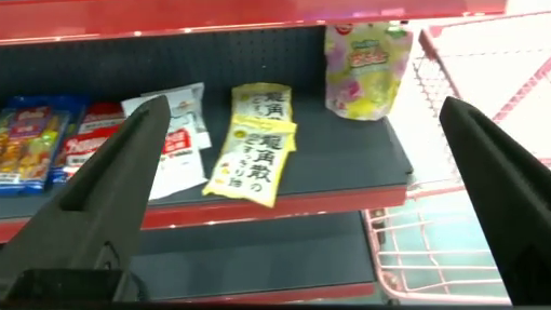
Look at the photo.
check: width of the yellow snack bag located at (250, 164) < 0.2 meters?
Yes.
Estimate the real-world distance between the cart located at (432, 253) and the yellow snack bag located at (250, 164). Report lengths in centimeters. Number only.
68.0
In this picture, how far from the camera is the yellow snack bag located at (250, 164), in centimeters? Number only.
65.9
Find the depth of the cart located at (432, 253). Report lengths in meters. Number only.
1.019
